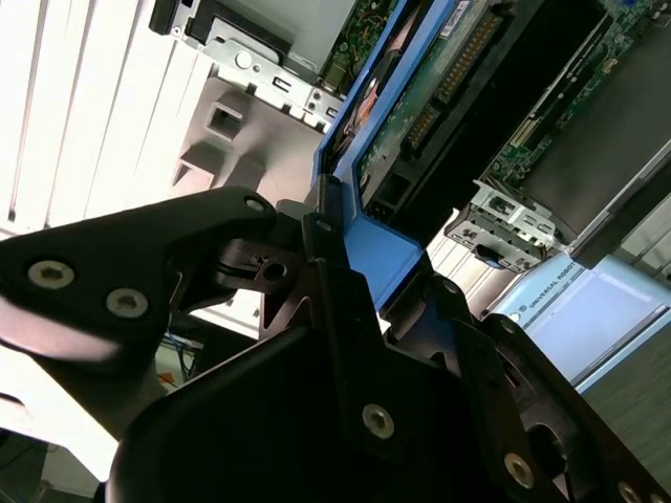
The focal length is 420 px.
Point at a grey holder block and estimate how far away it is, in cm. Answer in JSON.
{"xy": [229, 110], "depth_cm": 38.9}
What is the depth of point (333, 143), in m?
0.228
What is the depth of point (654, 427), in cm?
196.0
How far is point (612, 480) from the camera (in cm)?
8.2
